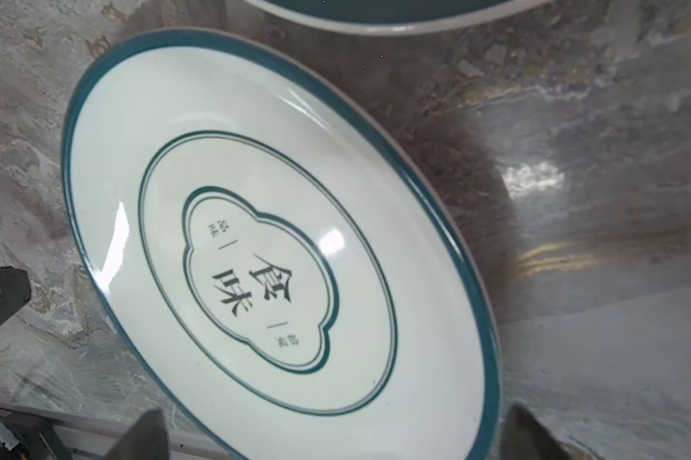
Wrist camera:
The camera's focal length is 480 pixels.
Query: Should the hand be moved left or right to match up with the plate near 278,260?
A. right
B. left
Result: B. left
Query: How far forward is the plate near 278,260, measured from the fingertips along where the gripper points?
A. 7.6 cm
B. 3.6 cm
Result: A. 7.6 cm
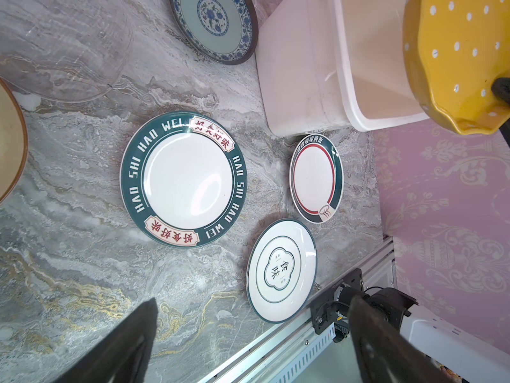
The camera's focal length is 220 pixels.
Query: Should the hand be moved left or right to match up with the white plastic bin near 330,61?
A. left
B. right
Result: B. right
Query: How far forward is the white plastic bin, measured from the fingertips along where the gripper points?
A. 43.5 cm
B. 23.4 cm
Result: B. 23.4 cm
